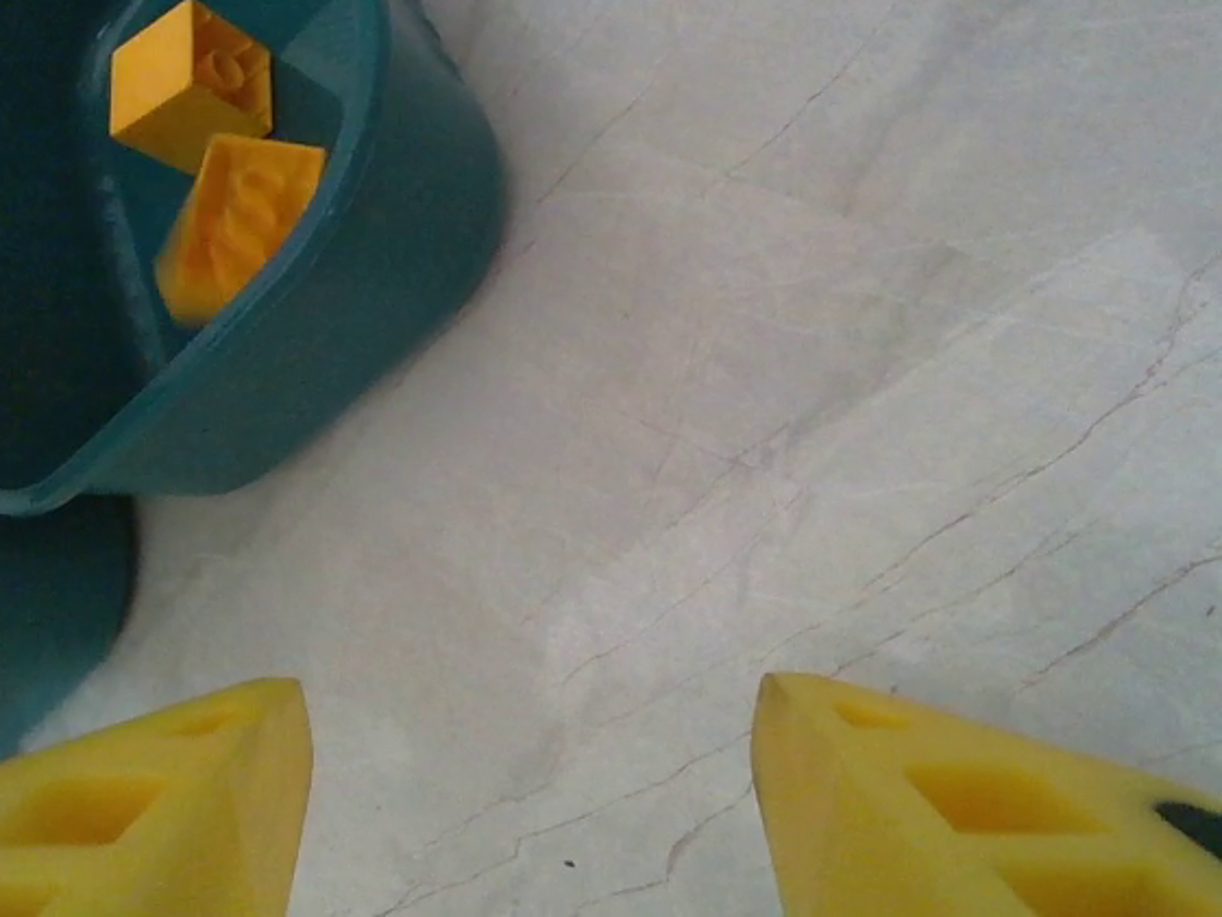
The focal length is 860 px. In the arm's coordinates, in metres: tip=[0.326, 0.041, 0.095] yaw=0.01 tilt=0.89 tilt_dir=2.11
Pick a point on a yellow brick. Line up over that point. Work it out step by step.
Yellow brick: at (192, 79)
Spot straight below the gripper: (767, 683)
Gap right in the picture ≈ -0.140 m
Gap up in the picture ≈ 0.166 m
Picture right, in the arm's axes = (cos(yaw), sin(yaw)) = (cos(0.01), sin(0.01)) = (1.000, 0.010)
Picture up, in the arm's axes = (-sin(yaw), cos(yaw)) = (-0.010, 1.000)
Move = gap right * picture right + gap up * picture up = -0.140 * (1.000, 0.010) + 0.166 * (-0.010, 1.000) = (-0.142, 0.165) m
New position = tip + move = (0.326, 0.041) + (-0.142, 0.165) = (0.184, 0.206) m
Distance to move = sqrt((-0.142)^2 + 0.165^2) = 0.218 m
Already lined up (within 0.02 m)? 0.218 >= 0.02, so no
